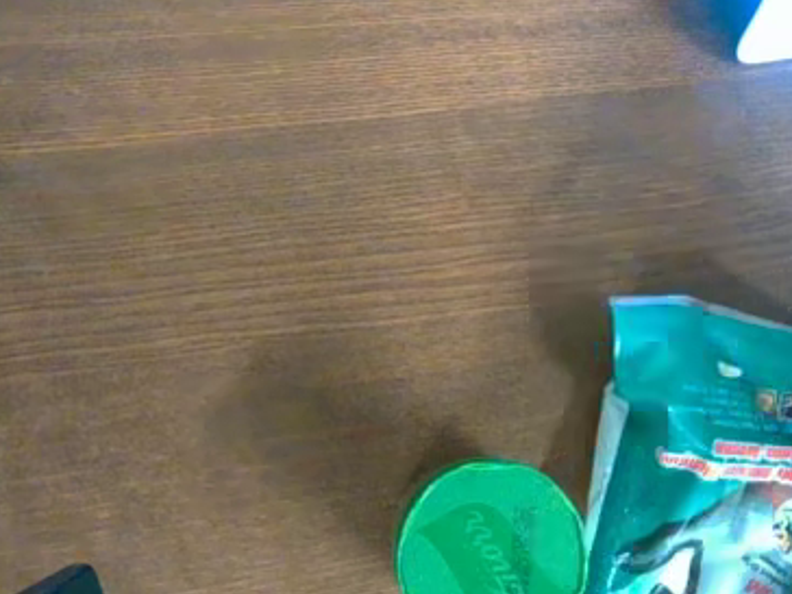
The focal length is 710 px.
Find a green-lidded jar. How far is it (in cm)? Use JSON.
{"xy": [490, 547], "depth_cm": 24.3}
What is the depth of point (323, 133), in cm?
34.5
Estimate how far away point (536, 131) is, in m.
0.357
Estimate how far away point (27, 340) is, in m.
0.314
